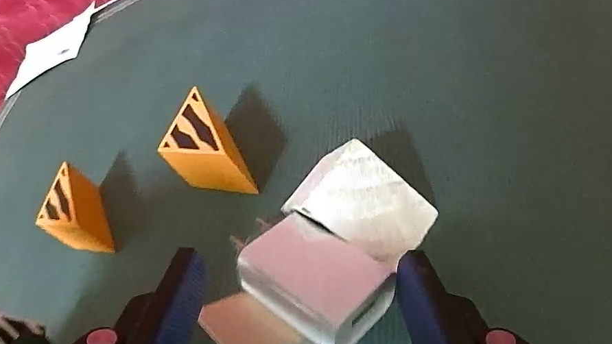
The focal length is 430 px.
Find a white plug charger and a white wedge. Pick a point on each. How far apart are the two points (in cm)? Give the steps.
White plug charger: pixel (318, 293), depth ≈ 11.8 cm
White wedge: pixel (363, 204), depth ≈ 13.7 cm
Offset across the image ≈ 2.8 cm
Depth offset = 13.7 − 11.8 = 1.9 cm
Total distance = √(offset across the image² + depth offset²) = √(2.8² + 1.9²) = 3.4 cm
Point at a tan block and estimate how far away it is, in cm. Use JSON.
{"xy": [253, 334], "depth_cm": 13.3}
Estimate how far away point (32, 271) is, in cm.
21.7
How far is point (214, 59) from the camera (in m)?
0.272
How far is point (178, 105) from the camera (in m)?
0.256
